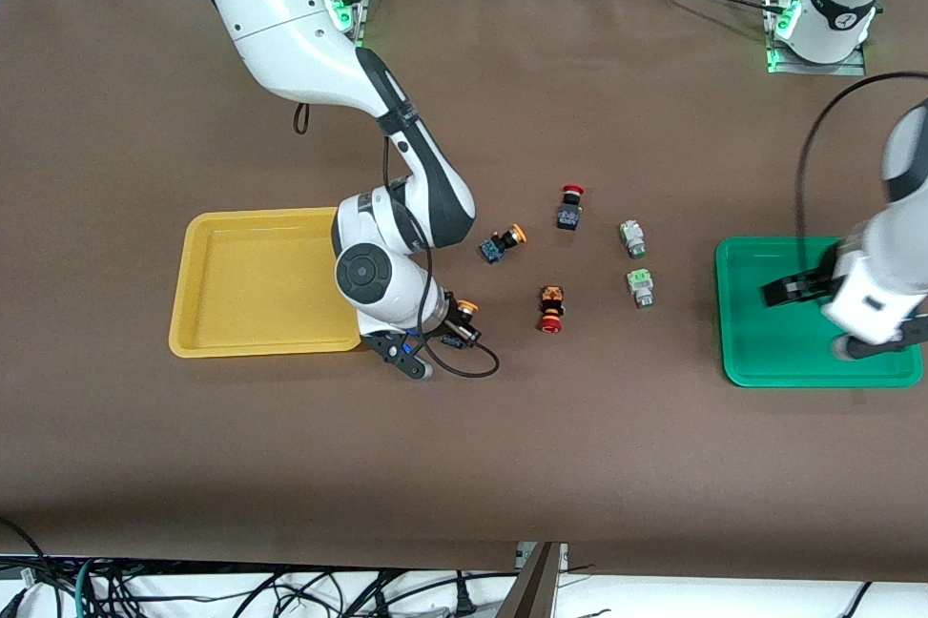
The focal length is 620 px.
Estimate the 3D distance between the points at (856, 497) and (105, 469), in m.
1.205
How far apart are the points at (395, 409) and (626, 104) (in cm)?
71.5
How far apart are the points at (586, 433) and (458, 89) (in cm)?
70.7
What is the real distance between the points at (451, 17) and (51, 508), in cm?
111.5
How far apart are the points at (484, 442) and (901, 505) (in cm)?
67.2
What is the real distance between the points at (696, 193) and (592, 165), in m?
0.202
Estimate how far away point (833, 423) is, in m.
1.023
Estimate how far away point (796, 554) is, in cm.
96.2
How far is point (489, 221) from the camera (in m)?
1.144
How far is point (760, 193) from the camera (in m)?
1.161
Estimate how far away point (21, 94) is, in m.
1.232
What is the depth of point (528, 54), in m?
1.244
